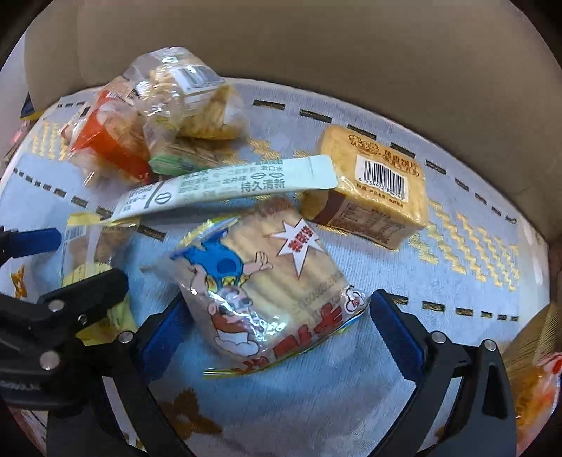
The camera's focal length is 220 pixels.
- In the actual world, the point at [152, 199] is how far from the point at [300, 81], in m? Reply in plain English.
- Straight-line distance, the point at [152, 199] to the point at [300, 81]: 0.169 metres.
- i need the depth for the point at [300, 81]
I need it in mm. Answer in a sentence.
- The distance between the lens and the point at [300, 81] is 172 millimetres.
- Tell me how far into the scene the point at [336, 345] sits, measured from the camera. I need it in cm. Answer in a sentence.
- Seen from the camera, the point at [336, 345] lies at a depth of 10.1 centimetres.
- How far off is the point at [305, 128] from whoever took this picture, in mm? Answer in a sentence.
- Relative to the camera, the point at [305, 128] sits at a depth of 149 millimetres.
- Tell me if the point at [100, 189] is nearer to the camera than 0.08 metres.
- No.
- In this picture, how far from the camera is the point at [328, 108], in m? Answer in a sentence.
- The z-distance from the camera to the point at [328, 108] is 0.159 metres.
